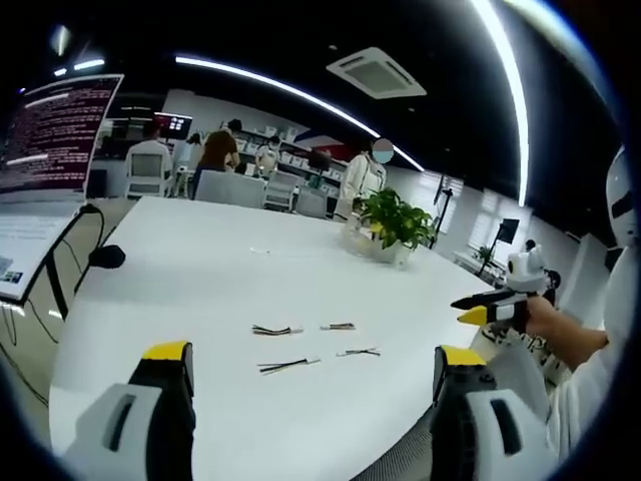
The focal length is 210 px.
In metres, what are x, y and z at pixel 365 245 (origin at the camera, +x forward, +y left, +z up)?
(0.961, -0.215, 0.016)

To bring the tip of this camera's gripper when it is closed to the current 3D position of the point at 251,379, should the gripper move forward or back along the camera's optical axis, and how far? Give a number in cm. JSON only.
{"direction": "forward", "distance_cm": 10.7}

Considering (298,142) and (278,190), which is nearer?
(278,190)

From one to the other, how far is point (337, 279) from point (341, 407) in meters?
0.412

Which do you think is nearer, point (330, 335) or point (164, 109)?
point (330, 335)

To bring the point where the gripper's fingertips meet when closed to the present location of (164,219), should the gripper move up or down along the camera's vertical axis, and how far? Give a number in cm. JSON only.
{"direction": "up", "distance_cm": 15.3}

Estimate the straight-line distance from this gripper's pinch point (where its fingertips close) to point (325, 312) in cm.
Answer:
32.9

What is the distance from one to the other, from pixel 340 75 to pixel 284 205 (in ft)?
7.202

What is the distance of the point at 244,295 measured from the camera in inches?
16.01

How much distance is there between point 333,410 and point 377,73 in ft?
9.784

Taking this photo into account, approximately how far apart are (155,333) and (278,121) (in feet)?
20.530

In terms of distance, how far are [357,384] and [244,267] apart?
38.0cm

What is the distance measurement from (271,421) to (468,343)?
55.6 centimetres

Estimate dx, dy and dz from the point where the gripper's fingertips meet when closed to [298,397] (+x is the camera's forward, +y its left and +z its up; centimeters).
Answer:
(10.2, 2.3, -14.4)

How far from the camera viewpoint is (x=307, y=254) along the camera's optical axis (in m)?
0.741

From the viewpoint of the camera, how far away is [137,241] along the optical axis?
0.420 metres

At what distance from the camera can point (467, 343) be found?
1.462 feet

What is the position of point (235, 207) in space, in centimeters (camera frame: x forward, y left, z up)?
(107.2, 44.7, 21.9)

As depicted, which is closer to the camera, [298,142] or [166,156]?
[166,156]

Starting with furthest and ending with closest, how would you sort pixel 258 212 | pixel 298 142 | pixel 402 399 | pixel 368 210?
pixel 298 142 > pixel 258 212 > pixel 368 210 > pixel 402 399

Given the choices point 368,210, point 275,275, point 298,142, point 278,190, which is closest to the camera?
point 275,275

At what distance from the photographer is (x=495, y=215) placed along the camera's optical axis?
3.764 meters

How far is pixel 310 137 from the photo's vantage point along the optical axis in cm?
576.4

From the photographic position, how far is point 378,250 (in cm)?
93.2

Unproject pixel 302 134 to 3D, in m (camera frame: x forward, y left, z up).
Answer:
(5.670, 0.462, 3.392)

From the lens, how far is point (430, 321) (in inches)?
20.68

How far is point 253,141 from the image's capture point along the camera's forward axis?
5.065 metres
